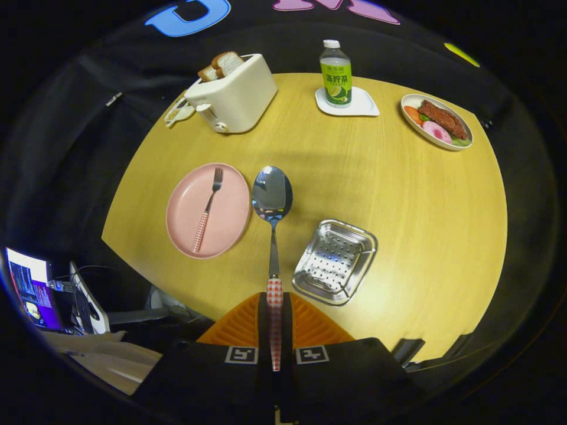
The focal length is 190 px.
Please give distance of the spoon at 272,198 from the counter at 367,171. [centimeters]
21.4 cm

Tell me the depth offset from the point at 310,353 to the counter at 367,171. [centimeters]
25.2 cm

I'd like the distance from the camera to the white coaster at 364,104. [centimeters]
34.7 cm

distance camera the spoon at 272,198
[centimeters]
18.2 cm

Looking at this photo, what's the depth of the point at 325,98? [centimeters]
37.6 cm

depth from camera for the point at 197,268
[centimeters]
33.9 cm

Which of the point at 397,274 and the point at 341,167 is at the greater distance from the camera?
The point at 341,167

